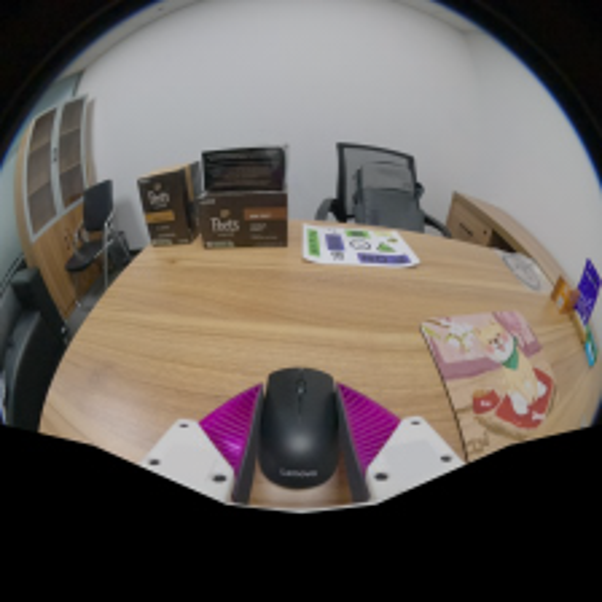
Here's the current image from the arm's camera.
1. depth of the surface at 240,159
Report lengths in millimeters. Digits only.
297
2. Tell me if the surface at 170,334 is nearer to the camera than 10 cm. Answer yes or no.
No.
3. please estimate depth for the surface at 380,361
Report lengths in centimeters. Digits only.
22.7
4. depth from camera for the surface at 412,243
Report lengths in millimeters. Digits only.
429
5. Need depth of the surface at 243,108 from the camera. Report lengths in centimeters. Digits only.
106.0
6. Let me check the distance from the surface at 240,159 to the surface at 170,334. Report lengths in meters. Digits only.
0.262
